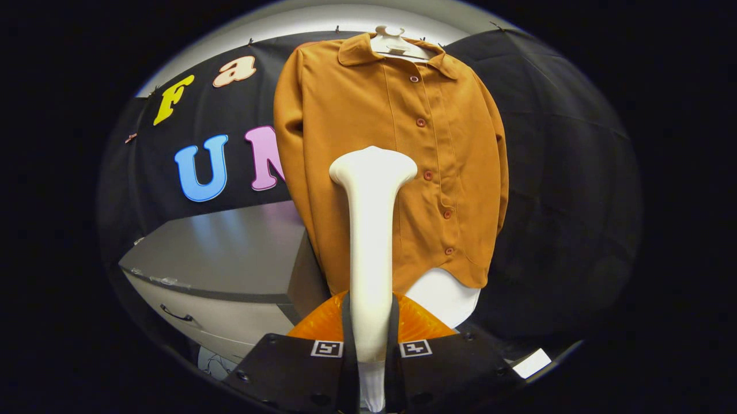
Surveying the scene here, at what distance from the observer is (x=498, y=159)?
0.314 metres

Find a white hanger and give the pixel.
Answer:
[396, 45]

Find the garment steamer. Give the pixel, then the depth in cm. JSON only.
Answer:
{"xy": [370, 241], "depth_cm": 13.0}

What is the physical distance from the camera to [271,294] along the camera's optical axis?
12.7 cm

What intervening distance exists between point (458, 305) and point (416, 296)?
15.0 cm

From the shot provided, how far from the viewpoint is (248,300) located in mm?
123

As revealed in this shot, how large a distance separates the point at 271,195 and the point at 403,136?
66.7cm

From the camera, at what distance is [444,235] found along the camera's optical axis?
320 mm

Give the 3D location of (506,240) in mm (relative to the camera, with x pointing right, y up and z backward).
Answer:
(620, -168, -669)

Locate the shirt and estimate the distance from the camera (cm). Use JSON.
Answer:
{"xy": [369, 114], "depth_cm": 25.5}

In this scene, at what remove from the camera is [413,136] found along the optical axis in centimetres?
27.4

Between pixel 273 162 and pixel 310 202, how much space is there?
59.1cm

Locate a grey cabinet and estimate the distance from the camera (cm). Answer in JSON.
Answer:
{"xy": [230, 253], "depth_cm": 19.4}

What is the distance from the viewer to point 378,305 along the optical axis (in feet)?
0.349

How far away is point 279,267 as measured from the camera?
0.168 meters

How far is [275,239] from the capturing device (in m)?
0.235

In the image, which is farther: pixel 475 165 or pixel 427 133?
pixel 475 165

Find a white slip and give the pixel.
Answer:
[532, 364]

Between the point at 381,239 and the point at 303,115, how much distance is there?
0.773ft

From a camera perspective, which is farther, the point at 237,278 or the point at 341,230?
the point at 341,230

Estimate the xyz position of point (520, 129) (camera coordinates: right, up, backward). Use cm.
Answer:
(62.0, 38.0, -52.2)

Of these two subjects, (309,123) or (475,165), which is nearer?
(309,123)

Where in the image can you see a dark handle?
(174, 315)
